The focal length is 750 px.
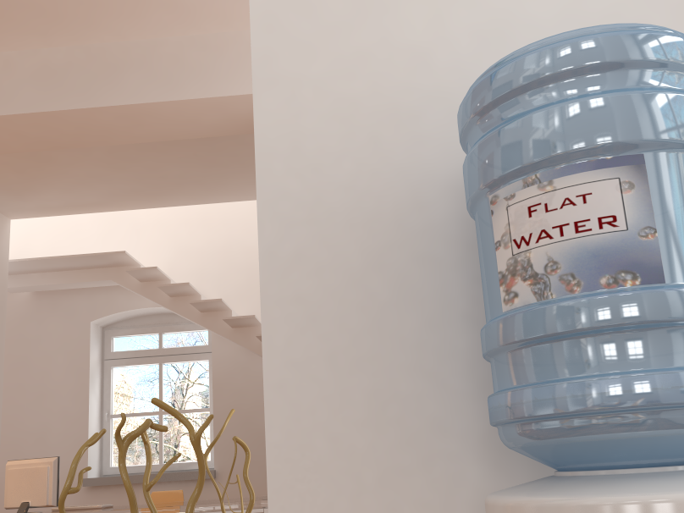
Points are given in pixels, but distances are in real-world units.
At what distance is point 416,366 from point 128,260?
249 inches

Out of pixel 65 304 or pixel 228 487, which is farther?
pixel 65 304

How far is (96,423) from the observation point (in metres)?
7.93

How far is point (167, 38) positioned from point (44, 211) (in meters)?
3.20

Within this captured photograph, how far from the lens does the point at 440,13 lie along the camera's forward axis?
1.50m

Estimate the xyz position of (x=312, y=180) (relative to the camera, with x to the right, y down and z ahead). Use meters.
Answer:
(-0.05, -0.14, 1.42)

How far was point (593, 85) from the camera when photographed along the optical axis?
3.18 ft

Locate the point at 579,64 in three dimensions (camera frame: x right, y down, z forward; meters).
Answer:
(0.31, -0.25, 0.97)

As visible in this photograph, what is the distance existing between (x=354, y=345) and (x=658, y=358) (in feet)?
1.90

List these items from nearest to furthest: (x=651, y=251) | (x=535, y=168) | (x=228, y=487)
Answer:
(x=651, y=251), (x=535, y=168), (x=228, y=487)

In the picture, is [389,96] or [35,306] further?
[35,306]

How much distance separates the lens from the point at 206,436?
9678 millimetres

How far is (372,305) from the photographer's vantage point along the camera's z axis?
1348 mm

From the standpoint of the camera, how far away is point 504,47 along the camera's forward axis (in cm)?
147

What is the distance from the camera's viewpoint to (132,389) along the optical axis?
9898 millimetres

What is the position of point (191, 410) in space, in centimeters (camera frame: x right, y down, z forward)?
(-162, 165, 803)

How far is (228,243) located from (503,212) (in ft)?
23.9

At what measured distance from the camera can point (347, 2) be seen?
1517mm

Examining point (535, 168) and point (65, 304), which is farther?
point (65, 304)

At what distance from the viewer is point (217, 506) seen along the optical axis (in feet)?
18.0

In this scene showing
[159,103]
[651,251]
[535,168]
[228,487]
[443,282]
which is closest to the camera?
[651,251]

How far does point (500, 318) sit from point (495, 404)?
0.12 metres

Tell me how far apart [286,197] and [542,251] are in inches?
23.2
